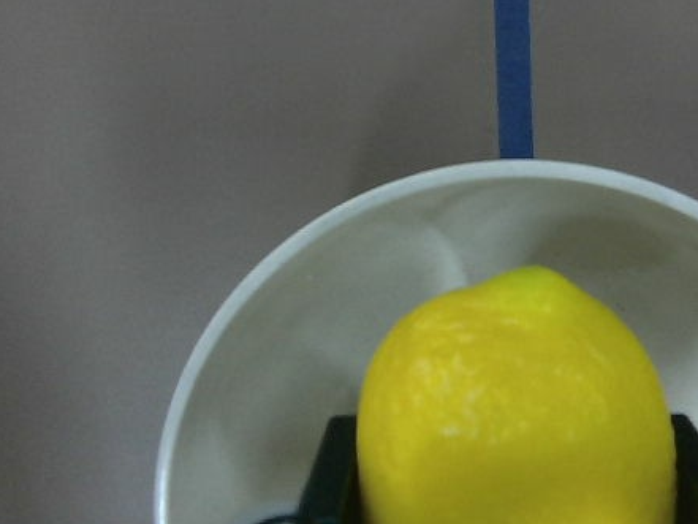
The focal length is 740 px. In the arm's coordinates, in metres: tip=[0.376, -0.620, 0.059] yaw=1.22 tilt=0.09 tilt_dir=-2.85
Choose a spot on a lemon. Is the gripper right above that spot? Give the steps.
Lemon: pixel (513, 417)
Spot straight below the gripper: (506, 451)
Gap right in the image ≈ 0.001 m
Gap up in the image ≈ 0.020 m
Image right, in the arm's axes = (cos(yaw), sin(yaw)) = (cos(1.22), sin(1.22)) = (0.344, 0.939)
Image up, in the arm's axes = (-sin(yaw), cos(yaw)) = (-0.939, 0.344)
Move = gap right × image right + gap up × image up = 0.001 × (0.344, 0.939) + 0.020 × (-0.939, 0.344) = (-0.018, 0.008) m
Target = tip + move = (0.376, -0.620) + (-0.018, 0.008) = (0.358, -0.612) m
Length of the move = √((-0.018)² + 0.008²) = 0.01970 m
Lined up (within 0.02 m)? 0.01970 < 0.02, so yes
